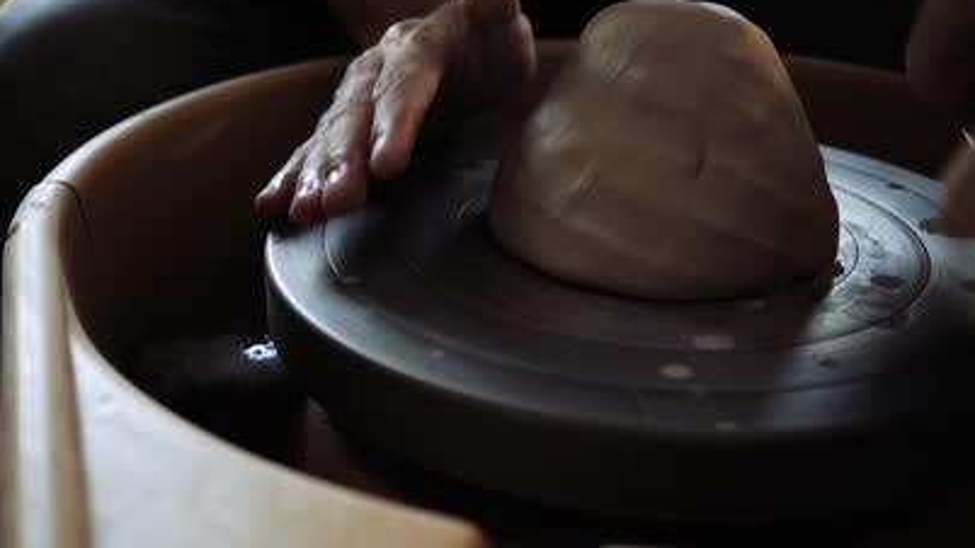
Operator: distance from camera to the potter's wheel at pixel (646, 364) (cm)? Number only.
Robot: 75.1
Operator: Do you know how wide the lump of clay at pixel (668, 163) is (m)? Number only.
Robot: 0.136
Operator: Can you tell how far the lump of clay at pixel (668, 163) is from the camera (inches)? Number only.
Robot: 31.4
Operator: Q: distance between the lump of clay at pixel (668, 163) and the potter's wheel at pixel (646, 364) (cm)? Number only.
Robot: 9.5
